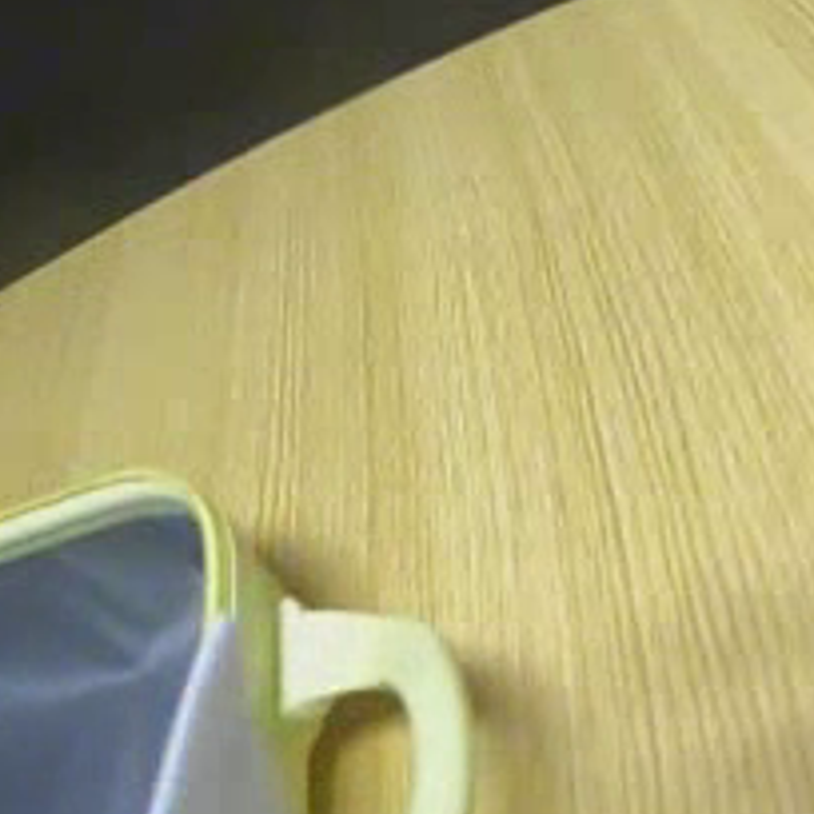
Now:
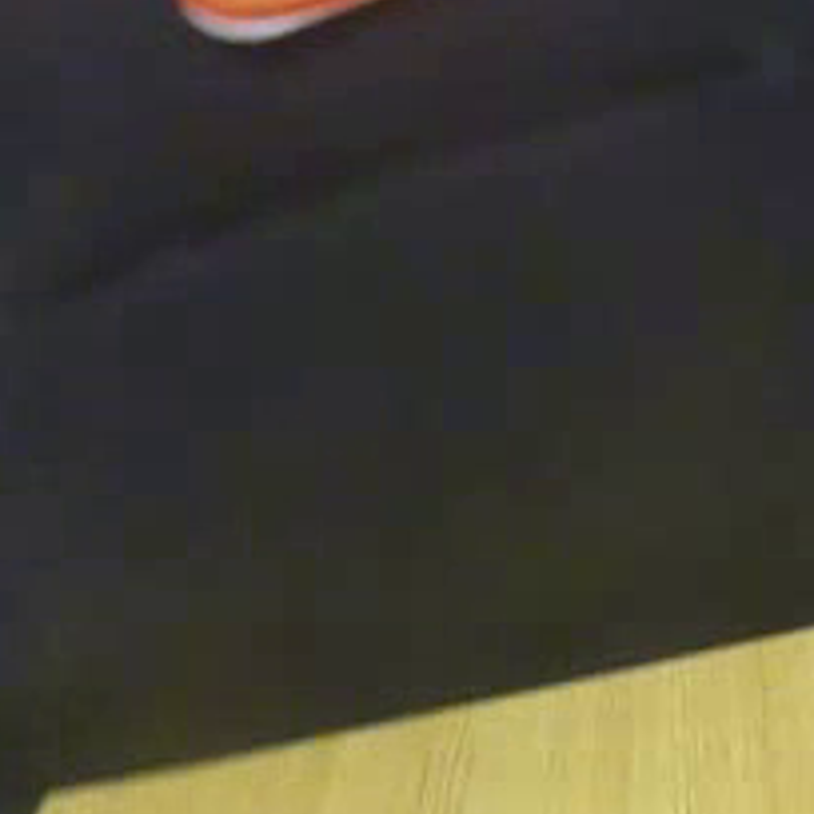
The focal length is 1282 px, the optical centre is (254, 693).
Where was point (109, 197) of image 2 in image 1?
out of view
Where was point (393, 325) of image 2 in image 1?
out of view
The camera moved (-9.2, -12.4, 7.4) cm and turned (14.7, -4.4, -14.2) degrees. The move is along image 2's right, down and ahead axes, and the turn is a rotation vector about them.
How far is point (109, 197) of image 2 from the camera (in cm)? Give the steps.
Match in image 1: out of view, so can't triangulate
Depth by eye ≈ 45.4 cm
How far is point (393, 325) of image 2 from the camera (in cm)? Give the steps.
Match in image 1: out of view, so can't triangulate
Depth by eye ≈ 47.6 cm
